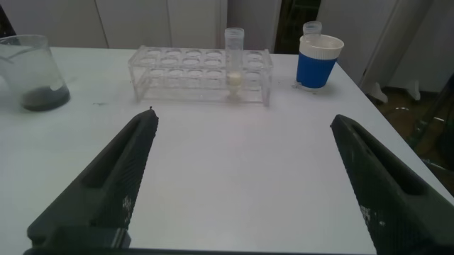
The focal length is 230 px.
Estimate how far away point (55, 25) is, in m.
1.212
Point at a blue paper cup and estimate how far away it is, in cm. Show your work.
Position in the image: (320, 52)
Opposite edges: (317, 88), (322, 35)
Span in pixels = √((322 − 317)² + (88 − 35)²) = 53 px
Physical span ≈ 9.9 cm
Distance from the camera = focal length × physical span / span in pixels = 230 × 9.9 / 53 = 43.0 cm
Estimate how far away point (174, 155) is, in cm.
31.6
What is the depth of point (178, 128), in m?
0.359
